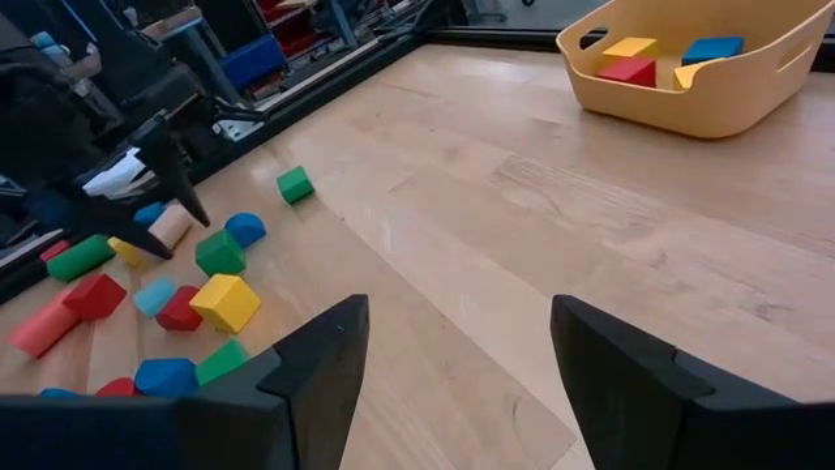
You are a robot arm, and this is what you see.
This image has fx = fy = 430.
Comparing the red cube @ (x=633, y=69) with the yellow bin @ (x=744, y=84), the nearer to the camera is the yellow bin.
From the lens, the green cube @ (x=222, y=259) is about 35.0 cm away.
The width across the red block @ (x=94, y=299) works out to 4.1 cm.
